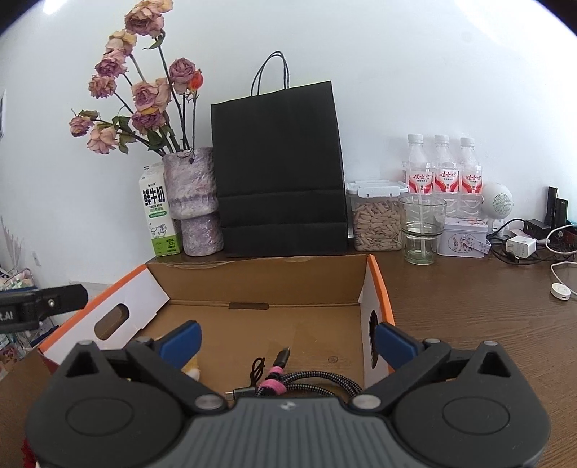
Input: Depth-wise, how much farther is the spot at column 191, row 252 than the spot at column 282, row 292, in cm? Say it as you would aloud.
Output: Twenty-five centimetres
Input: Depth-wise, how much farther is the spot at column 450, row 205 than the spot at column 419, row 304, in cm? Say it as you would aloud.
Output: Sixteen centimetres
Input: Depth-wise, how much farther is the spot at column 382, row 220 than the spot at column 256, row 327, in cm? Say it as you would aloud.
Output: Fifteen centimetres
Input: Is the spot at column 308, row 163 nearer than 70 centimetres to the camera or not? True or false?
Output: True
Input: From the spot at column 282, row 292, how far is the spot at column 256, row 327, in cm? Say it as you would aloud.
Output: Six centimetres
